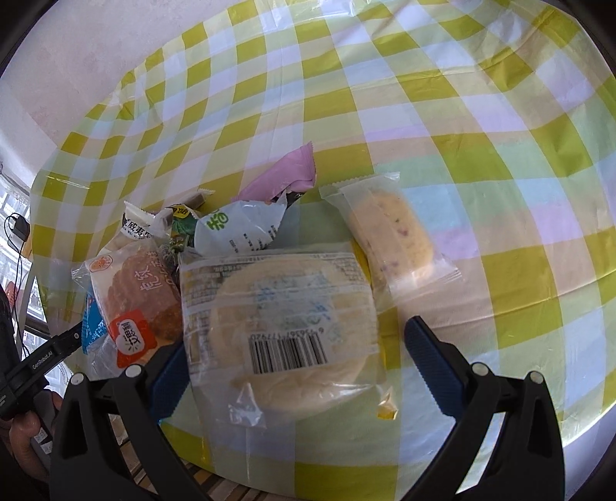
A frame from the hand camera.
distance camera the spot at pixel (425, 88)
Measure in inches. Use a full sentence.
The spot at pixel (425, 88) has a depth from the camera of 7.2 in.

Which of the spot at pixel (296, 301) and the spot at pixel (419, 131) is at the greater distance from the camera? Use a full sentence.
Of the spot at pixel (296, 301) and the spot at pixel (419, 131), the more distant from the viewpoint is the spot at pixel (419, 131).

Can you estimate how far the spot at pixel (236, 338) is from the spot at pixel (159, 354) in inches? Use a full sentence.
The segment joining the spot at pixel (159, 354) and the spot at pixel (236, 338) has a length of 1.3 in.

Depth reading at the spot at pixel (402, 413) in inches? Use a full sentence.
The spot at pixel (402, 413) appears at a camera distance of 3.7 in.

For this photo, is the spot at pixel (208, 121) or the spot at pixel (236, 338) closer to the camera? Use a full sentence.
Of the spot at pixel (208, 121) and the spot at pixel (236, 338), the lower depth value goes to the spot at pixel (236, 338).

What depth does the camera see the spot at pixel (159, 354) at in inches? Use a full sentence.
The depth at the spot at pixel (159, 354) is 2.9 in.

